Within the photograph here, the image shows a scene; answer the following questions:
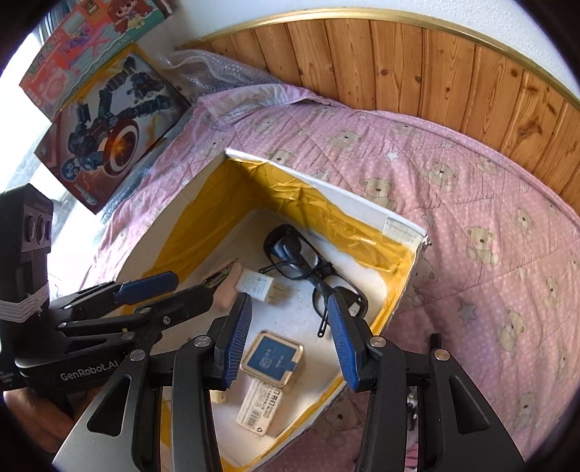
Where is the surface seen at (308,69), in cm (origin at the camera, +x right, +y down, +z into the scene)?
(4.7, -38.0, 39.1)

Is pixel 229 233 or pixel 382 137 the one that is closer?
pixel 229 233

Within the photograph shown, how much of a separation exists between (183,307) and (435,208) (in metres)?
0.320

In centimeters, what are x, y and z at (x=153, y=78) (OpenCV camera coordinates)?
(-38.8, -46.8, 43.1)

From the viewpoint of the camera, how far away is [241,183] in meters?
0.273

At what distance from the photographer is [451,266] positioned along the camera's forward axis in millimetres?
223

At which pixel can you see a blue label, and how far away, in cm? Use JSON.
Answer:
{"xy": [272, 358], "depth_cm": 18.1}

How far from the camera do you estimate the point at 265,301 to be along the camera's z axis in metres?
0.250

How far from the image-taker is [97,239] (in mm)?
422

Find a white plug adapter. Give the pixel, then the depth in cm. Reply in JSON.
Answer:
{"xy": [255, 283], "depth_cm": 25.7}

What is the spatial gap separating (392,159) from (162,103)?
0.624 m

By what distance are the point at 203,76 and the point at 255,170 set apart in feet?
1.618

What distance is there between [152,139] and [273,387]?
67.1 cm

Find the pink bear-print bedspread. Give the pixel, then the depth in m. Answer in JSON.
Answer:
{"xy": [472, 218], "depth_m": 0.240}

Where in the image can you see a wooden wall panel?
[434,65]

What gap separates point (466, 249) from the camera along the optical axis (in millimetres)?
225

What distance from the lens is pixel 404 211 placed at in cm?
27.3

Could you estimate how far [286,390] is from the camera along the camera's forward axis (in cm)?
20.6

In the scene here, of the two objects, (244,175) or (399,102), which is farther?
(399,102)

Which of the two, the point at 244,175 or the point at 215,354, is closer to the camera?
the point at 215,354

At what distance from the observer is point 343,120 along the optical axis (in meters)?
0.395
